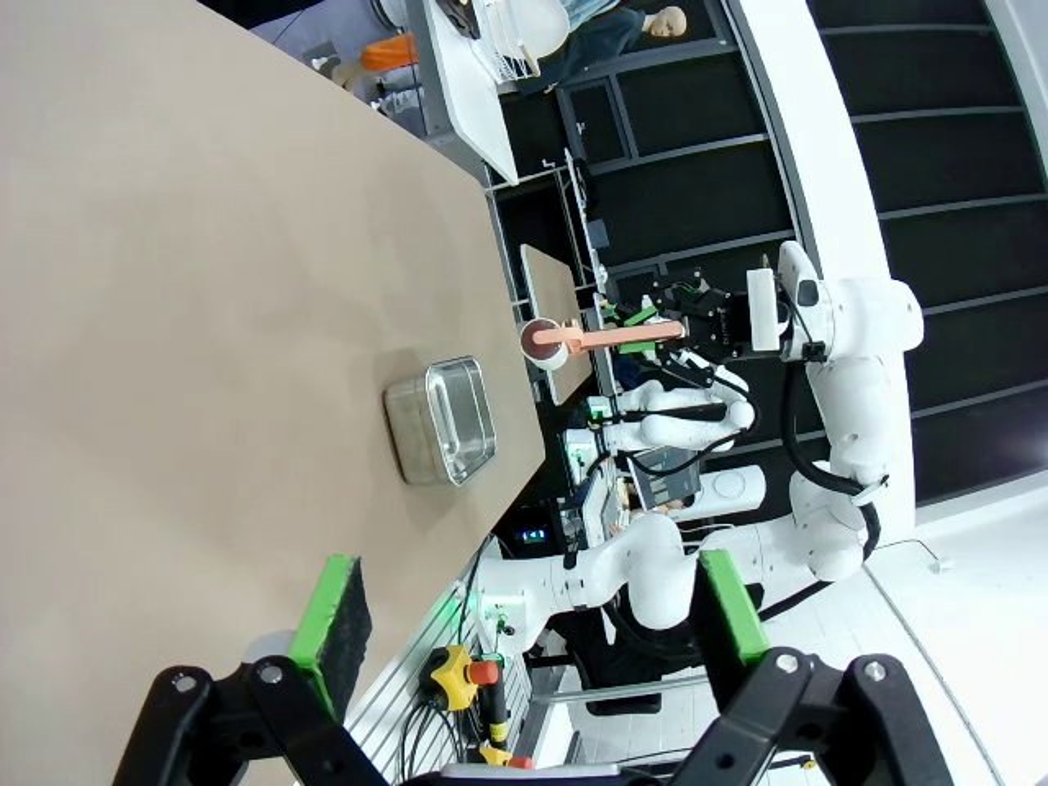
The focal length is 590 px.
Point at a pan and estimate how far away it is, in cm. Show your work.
Location: (444, 420)
Endpoints: (427, 368), (454, 484)
Size in pixels = sqrt((454 - 427)^2 + (484 - 368)^2) = 119 px
Physical size: about 11.7 cm
Distance = focal length * physical size / size in pixels = 590 * 11.7 / 119 = 58.0 cm
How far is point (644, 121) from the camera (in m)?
3.758
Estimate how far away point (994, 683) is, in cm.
209.0
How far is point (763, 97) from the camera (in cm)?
349.6
